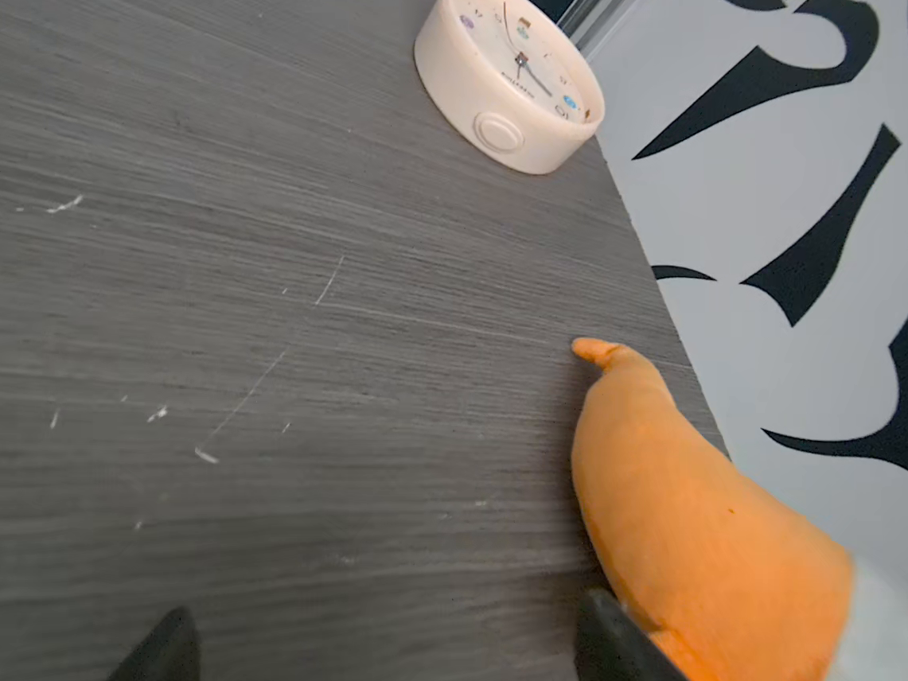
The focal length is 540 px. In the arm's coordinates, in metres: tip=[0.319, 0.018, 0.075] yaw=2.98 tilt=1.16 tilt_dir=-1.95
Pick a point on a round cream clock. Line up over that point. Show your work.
Round cream clock: pixel (506, 75)
Where the gripper would land: (305, 654)
Offset right in the picture ≈ 0.074 m
Offset up in the picture ≈ 0.262 m
Picture right, in the arm's axes = (cos(yaw), sin(yaw)) = (cos(2.98), sin(2.98)) = (-0.987, 0.161)
Picture up, in the arm's axes = (-sin(yaw), cos(yaw)) = (-0.161, -0.987)
Move = offset right × picture right + offset up × picture up = 0.074 × (-0.987, 0.161) + 0.262 × (-0.161, -0.987) = (-0.115, -0.247) m
Goal = tip + move = (0.319, 0.018) + (-0.115, -0.247) = (0.204, -0.229) m
Distance to move = √((-0.115)² + (-0.247)²) = 0.272 m
Lined up before moving (within 0.02 m)? 0.272 ≥ 0.02, so no
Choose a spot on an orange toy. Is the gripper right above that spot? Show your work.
Orange toy: pixel (851, 675)
Where the gripper would land: (305, 654)
Offset right in the picture ≈ 0.122 m
Offset up in the picture ≈ -0.004 m
Picture right, in the arm's axes = (cos(yaw), sin(yaw)) = (cos(2.98), sin(2.98)) = (-0.987, 0.161)
Picture up, in the arm's axes = (-sin(yaw), cos(yaw)) = (-0.161, -0.987)
Move = offset right × picture right + offset up × picture up = 0.122 × (-0.987, 0.161) + (-0.004) × (-0.161, -0.987) = (-0.120, 0.024) m
Goal = tip + move = (0.319, 0.018) + (-0.120, 0.024) = (0.199, 0.042) m
Distance to move = √((-0.120)² + 0.024²) = 0.122 m
Lined up (within 0.02 m)? 0.122 ≥ 0.02, so no
